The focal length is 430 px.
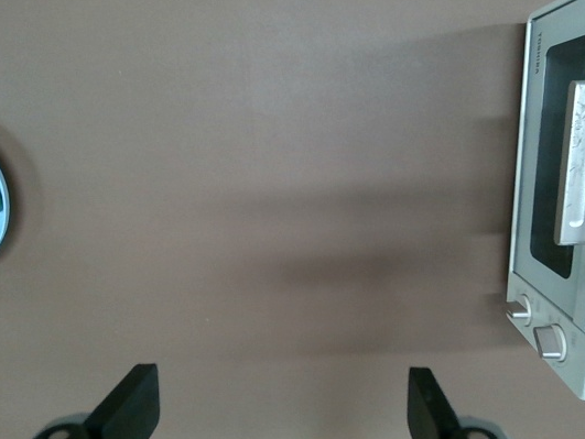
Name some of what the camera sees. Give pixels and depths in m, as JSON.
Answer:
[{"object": "silver bar handle", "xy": [582, 163], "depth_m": 0.331}]

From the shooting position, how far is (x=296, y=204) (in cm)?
55.1

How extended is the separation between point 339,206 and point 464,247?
0.568 feet

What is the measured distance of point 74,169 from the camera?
1.855 ft

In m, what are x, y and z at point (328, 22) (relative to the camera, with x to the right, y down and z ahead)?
(0.043, -0.234, 0.501)

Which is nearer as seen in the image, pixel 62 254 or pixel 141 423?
pixel 141 423

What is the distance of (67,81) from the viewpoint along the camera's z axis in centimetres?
54.1

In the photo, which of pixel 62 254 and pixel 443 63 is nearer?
pixel 443 63

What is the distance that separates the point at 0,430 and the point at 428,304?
0.67 meters

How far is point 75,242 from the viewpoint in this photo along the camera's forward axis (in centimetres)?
58.7

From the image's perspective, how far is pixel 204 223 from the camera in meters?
0.57

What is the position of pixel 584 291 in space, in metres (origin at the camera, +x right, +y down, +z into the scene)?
(0.260, 0.064, 0.360)

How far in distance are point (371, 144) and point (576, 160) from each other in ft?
0.79

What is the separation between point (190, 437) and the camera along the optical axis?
2.105 feet

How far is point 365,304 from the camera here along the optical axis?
574 millimetres

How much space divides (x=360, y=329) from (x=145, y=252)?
31.0 cm

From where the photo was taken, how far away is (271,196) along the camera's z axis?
21.73 inches

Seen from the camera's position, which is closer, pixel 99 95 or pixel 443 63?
pixel 443 63
